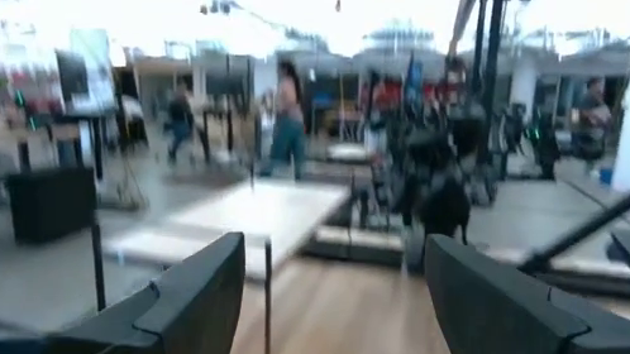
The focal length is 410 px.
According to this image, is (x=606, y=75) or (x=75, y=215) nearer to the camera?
(x=75, y=215)

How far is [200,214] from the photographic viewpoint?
1.853 ft

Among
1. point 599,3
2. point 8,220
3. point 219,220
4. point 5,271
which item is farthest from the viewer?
point 599,3

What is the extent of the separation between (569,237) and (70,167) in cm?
331.3

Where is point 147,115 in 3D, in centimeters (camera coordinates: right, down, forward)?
(-190.7, -69.8, 462.2)

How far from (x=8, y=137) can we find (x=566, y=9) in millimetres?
4874

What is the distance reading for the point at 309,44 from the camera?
424.5 cm

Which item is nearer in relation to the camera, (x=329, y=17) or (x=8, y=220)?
(x=8, y=220)

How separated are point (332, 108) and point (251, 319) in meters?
3.497

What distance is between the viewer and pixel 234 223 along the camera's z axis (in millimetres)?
529

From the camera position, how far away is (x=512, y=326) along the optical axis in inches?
2.80

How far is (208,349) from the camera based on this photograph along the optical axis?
0.074m

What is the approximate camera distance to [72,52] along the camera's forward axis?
3811mm

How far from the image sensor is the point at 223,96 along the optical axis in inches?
179.37

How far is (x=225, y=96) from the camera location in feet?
14.936

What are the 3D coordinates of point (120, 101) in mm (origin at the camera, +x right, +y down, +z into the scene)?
(-2160, -837, 4508)

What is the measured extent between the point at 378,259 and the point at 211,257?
70.3 centimetres

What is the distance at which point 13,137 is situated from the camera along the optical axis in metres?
3.016

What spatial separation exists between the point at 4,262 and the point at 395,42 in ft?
12.232

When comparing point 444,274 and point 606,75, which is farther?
point 606,75

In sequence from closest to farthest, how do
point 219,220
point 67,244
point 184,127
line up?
point 219,220 → point 67,244 → point 184,127

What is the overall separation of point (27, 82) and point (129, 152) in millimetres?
1400

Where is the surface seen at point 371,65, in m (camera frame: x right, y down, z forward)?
(0.521, -1.037, 3.826)
